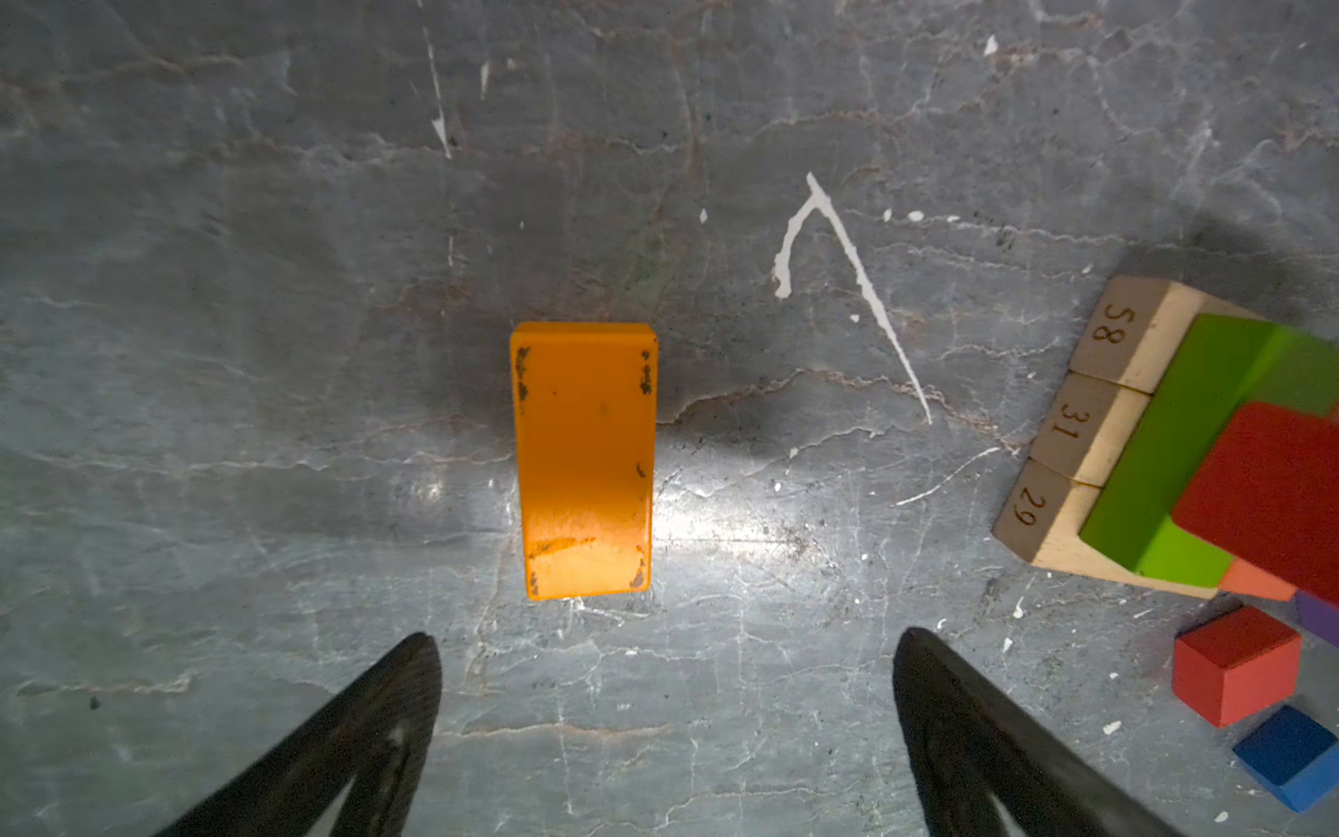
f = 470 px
Operator: Using the orange block at x=583, y=367 as the baseline, is the red block at x=1215, y=678 closer to the camera or farther from it?
Robot: Farther
Operator: Is the orange block at x=583, y=367 sitting left or right of the green block at x=1183, y=416 in the photo?
Robot: Left
Operator: To get the red block at x=1215, y=678 over to the green block at x=1183, y=416, would it have to move closer to the camera or farther from the camera?
Robot: Closer
Operator: Would you say the orange block at x=583, y=367 is wider than 4.7 centimetres?
Robot: Nope
Operator: To be centred horizontally in the shot, must the red block at x=1215, y=678 move to the right or to the left?
Robot: Left
Operator: If the red block at x=1215, y=678 is your reference, is the orange block at x=583, y=367 up or down in this image?
Robot: Up
